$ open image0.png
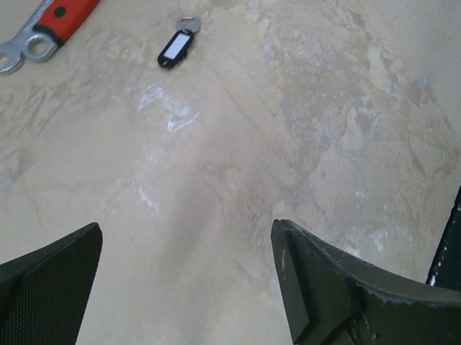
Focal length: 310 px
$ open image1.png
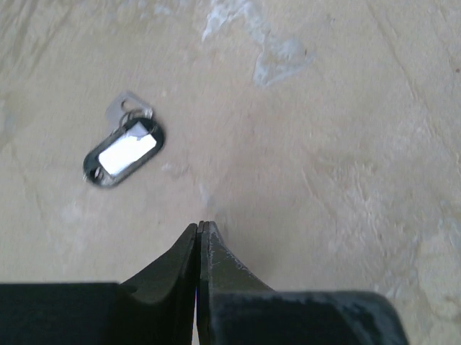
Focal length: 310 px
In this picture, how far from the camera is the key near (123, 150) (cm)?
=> 16.1
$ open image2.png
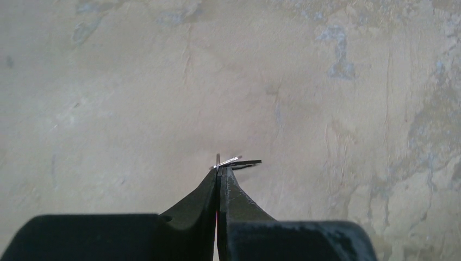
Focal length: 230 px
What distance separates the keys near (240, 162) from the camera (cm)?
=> 21.8
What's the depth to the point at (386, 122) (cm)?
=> 23.8
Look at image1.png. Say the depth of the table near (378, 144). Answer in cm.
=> 15.8
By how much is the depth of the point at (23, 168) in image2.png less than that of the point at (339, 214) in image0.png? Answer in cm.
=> 7.5
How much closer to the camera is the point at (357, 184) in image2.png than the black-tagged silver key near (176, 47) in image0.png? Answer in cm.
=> 6.8
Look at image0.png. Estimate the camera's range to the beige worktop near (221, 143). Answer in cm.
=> 28.2
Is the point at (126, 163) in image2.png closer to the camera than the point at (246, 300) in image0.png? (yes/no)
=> yes
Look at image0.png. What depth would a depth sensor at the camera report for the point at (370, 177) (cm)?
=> 27.9
